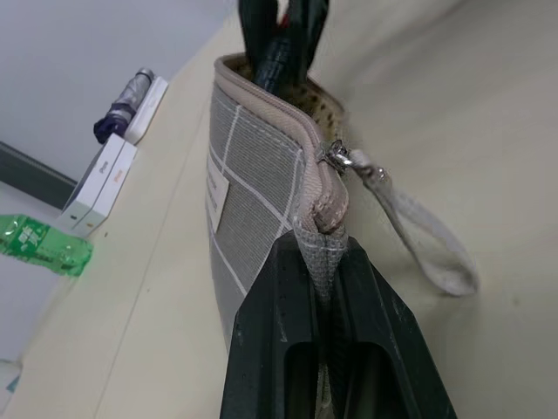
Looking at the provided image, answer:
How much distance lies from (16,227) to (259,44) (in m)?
0.43

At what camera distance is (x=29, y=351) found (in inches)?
18.62

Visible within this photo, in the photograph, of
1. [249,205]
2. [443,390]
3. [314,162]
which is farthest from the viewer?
[249,205]

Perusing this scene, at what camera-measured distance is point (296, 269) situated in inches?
2.81

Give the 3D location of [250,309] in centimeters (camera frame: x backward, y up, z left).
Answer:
(-6.6, -1.9, 0.5)

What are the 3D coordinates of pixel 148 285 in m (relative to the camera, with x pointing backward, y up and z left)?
(-0.300, -0.064, 0.113)

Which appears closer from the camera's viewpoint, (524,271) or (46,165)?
(524,271)

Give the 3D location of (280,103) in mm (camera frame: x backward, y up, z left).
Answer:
(-113, 36, -1)

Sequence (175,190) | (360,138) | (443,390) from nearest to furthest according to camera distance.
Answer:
(443,390), (360,138), (175,190)

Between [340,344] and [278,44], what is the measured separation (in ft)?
0.48

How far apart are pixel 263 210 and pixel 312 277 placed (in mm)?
59

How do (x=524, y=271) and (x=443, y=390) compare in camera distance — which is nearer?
(x=443, y=390)

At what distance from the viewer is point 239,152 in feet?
0.47

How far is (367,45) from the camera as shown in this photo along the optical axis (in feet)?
0.76

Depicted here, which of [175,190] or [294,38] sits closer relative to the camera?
[294,38]

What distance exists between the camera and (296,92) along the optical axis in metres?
0.17

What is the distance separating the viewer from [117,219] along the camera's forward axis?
48.6cm

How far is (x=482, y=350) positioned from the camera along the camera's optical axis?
0.10 metres

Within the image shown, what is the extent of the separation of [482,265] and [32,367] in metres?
0.52

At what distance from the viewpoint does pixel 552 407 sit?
7.9cm

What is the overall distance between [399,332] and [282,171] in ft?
0.21

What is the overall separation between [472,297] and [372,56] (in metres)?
0.17

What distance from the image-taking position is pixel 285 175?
0.365 feet
